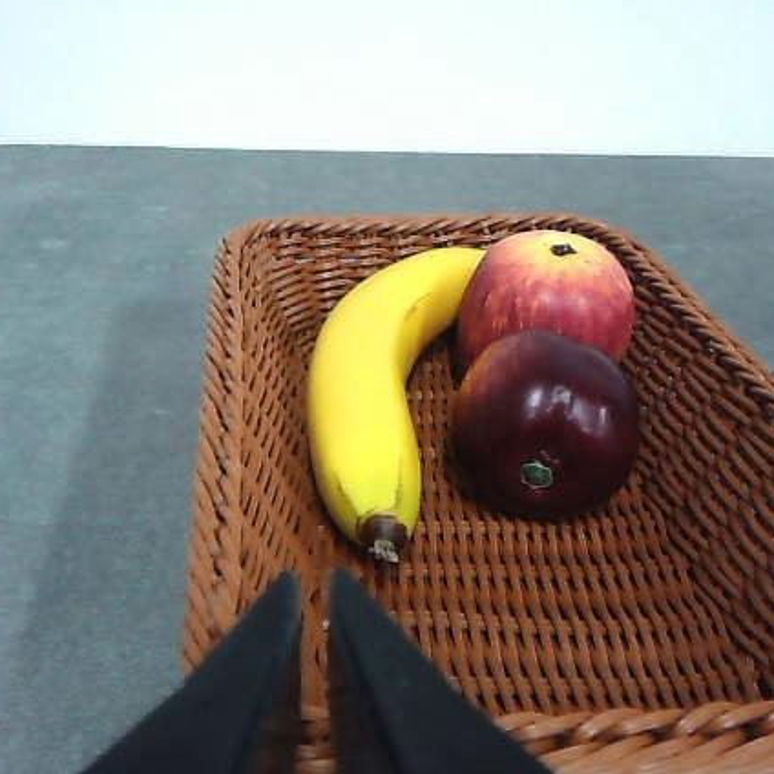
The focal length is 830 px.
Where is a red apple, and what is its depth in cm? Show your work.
Location: (550, 280)
Edge pixels: (462, 302), (630, 290)
Apparent size = sqrt((630 - 462)^2 + (302 - 290)^2) = 168 px
True size: about 6.7 cm
Depth = focal length * true size / apparent size = 830 * 6.7 / 168 = 33.1 cm
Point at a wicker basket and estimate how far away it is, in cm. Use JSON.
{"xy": [676, 641], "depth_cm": 26.4}
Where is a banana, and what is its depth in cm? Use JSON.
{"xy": [364, 448], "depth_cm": 28.4}
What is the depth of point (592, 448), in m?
0.280
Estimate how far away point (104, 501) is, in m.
0.323
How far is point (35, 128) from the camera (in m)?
0.712
